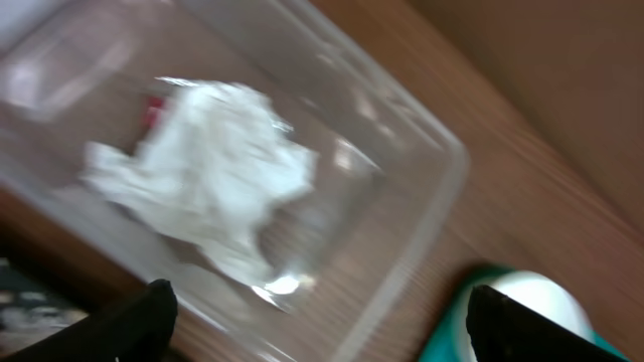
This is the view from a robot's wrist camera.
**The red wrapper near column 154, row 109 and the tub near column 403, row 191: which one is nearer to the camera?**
The red wrapper

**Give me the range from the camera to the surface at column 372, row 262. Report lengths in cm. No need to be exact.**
30 centimetres

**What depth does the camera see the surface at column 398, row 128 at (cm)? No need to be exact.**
27 centimetres

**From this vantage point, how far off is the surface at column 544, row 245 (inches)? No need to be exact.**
14 inches

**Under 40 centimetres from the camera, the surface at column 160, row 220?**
Yes

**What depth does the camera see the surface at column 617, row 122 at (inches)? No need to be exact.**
12 inches

